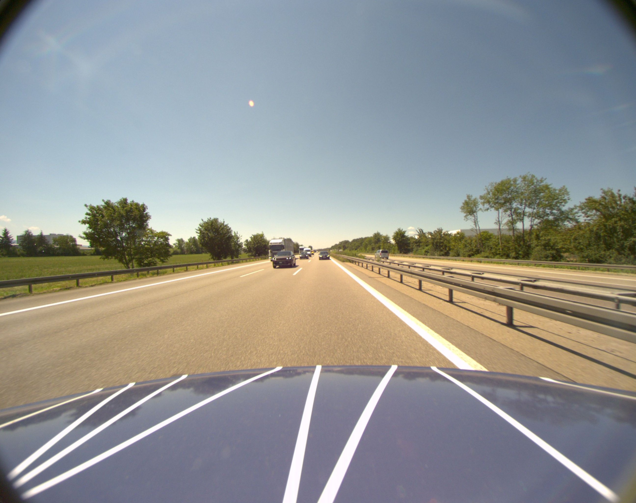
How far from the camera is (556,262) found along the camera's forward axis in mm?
21411

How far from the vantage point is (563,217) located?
26889 mm

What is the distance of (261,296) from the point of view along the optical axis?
8481mm

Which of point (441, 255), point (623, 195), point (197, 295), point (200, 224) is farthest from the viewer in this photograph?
point (441, 255)

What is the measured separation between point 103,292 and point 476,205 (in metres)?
44.4

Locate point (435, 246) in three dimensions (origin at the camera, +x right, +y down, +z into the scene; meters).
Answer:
(25.53, -1.58, 48.97)

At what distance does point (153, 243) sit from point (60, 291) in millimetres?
15337

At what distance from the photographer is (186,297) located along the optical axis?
872cm

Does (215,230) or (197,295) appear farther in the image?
(215,230)

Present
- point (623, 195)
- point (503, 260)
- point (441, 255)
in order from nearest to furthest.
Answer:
point (623, 195), point (503, 260), point (441, 255)

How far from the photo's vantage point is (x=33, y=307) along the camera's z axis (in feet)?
26.1

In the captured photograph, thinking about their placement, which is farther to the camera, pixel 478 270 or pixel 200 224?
pixel 200 224

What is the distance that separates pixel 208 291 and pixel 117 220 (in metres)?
17.7

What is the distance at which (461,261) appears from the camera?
115ft

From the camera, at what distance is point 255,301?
24.9ft

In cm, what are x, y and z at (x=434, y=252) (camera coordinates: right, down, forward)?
(2528, -43, 4902)

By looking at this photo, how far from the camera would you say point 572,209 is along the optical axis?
27190mm

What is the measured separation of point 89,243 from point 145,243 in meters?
6.04

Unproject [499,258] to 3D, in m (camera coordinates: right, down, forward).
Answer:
(26.21, 0.66, 32.41)

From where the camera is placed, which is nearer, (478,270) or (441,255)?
(478,270)

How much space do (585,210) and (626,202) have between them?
381cm

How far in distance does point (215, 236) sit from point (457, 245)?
4536 cm

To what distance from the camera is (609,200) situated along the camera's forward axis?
21041mm
